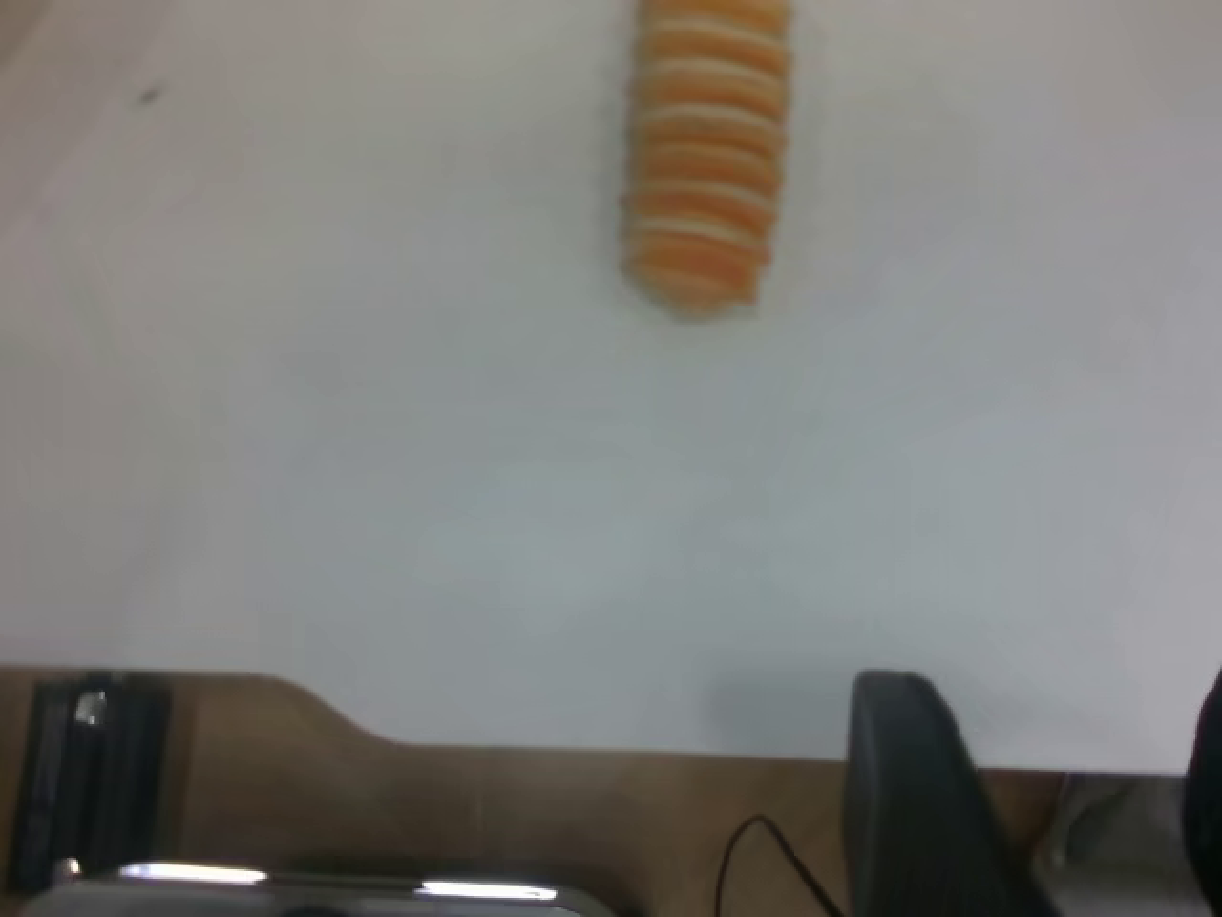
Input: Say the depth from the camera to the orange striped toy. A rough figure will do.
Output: Somewhere near 441 millimeters.
